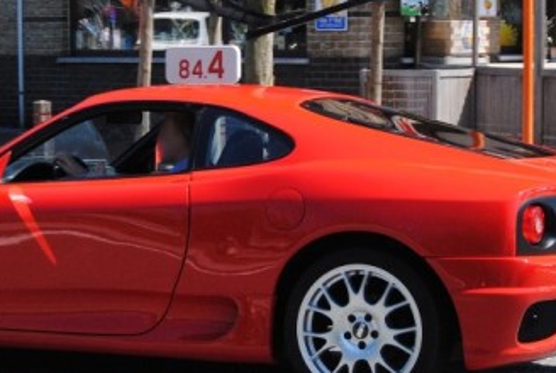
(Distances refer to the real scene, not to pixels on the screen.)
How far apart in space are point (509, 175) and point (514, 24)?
521 inches

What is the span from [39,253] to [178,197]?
725 millimetres

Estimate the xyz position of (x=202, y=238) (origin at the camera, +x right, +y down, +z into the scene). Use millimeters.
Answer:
(-328, 225, 7661)

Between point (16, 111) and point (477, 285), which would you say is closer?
point (477, 285)

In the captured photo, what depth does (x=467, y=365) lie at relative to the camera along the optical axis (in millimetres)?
7395

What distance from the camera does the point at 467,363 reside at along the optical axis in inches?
290

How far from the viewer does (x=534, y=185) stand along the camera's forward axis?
7.36 metres

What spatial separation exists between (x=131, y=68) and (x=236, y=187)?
1459 centimetres

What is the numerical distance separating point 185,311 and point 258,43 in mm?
5254

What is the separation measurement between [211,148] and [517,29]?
13.1 meters

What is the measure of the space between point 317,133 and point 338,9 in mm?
4474

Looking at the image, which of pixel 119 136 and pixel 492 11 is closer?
pixel 119 136

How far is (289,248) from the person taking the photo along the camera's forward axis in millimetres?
7509

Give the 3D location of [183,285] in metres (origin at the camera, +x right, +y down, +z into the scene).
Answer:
(-0.41, 0.43, 7.70)

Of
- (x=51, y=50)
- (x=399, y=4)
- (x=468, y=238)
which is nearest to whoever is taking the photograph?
(x=468, y=238)

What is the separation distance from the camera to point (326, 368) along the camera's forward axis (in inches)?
297

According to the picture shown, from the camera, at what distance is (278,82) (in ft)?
66.3

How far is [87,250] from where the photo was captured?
7.86 metres

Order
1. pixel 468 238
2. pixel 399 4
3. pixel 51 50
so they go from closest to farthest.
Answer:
pixel 468 238, pixel 399 4, pixel 51 50

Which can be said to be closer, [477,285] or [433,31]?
[477,285]

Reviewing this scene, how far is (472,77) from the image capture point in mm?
19312

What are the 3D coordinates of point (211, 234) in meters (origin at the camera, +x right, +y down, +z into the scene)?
(-0.29, 0.21, 7.64)

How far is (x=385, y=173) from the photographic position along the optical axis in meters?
7.46
